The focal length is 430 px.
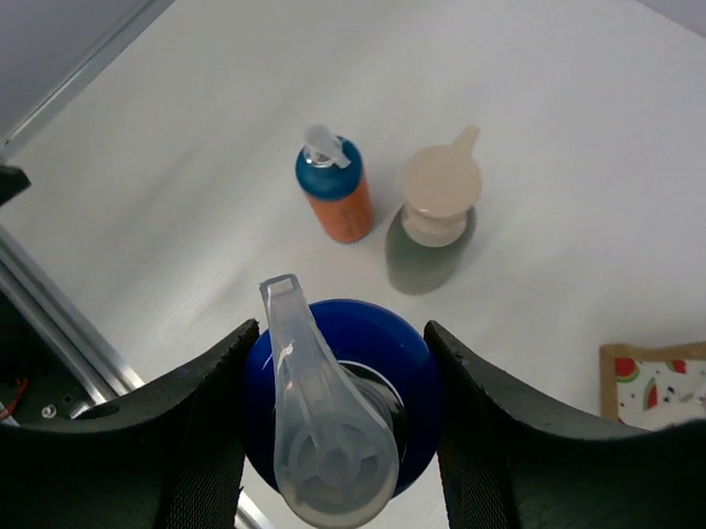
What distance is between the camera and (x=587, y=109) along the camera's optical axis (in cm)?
47.9

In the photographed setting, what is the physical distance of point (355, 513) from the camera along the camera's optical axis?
0.086m

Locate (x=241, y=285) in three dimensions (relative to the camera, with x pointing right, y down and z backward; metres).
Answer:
(-0.122, 0.020, -0.473)

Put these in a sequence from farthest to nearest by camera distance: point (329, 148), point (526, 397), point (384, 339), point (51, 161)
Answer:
point (51, 161)
point (329, 148)
point (384, 339)
point (526, 397)

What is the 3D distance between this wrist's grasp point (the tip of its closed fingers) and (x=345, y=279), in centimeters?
31.4

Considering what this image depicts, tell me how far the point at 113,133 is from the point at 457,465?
1.917 ft

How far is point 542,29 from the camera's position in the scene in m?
0.507

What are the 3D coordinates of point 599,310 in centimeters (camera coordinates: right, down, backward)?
(24.7, 4.2, -43.0)

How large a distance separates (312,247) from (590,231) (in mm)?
294

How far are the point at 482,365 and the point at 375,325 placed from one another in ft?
0.093

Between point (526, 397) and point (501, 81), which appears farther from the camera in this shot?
point (501, 81)

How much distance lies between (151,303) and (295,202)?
0.196 metres

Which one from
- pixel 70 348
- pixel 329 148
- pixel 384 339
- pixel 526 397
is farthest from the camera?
pixel 70 348

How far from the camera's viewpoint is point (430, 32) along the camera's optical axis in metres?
0.522

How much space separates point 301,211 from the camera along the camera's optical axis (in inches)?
19.14

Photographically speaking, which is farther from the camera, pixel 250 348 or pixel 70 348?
pixel 70 348

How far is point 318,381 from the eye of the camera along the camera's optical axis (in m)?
0.090

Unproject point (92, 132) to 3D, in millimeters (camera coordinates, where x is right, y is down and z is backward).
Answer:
(-329, -171, -539)

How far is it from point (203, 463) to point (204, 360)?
1.06 inches

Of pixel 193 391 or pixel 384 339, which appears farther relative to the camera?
pixel 384 339

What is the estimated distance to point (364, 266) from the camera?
0.464m

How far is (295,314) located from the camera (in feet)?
0.329

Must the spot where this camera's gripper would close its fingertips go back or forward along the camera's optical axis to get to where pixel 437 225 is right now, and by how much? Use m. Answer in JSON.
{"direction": "forward", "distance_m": 0.144}

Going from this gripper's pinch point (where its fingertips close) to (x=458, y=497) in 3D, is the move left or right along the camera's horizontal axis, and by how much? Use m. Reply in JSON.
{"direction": "right", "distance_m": 0.028}

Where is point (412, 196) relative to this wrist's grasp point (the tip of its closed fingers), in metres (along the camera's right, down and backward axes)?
(0.040, -0.063, -0.114)

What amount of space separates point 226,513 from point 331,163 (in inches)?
10.23

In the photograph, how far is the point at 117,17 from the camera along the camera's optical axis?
61.6 cm
